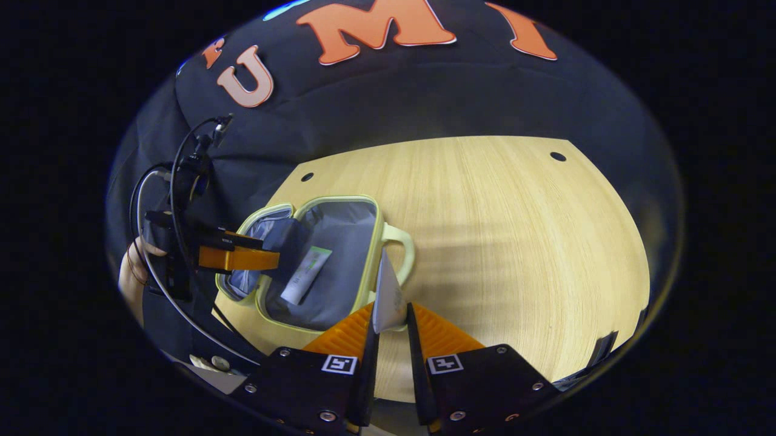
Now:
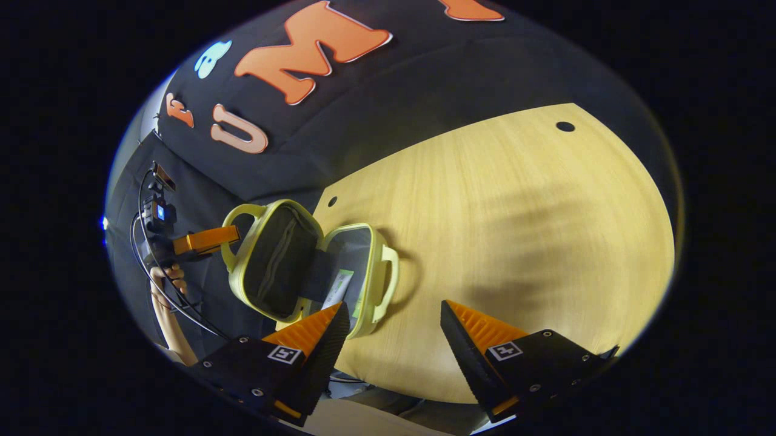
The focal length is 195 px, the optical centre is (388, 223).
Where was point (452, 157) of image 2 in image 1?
[453, 158]
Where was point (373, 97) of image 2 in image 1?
[401, 84]
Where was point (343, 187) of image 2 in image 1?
[322, 165]
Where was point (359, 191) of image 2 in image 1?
[342, 172]
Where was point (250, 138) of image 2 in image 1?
[254, 88]
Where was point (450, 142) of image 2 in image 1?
[451, 145]
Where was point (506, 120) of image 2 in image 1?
[506, 140]
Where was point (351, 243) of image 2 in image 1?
[331, 218]
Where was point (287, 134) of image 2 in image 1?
[294, 93]
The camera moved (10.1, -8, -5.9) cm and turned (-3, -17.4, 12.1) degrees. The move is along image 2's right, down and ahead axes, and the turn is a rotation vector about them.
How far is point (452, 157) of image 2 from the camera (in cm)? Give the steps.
Same point in image 1: (453, 158)
Lens distortion: too large to triangulate
Depth by eye: about 48.1 cm
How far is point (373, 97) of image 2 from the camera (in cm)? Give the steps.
Same point in image 1: (401, 84)
Lens distortion: too large to triangulate
Depth by eye: about 42.8 cm
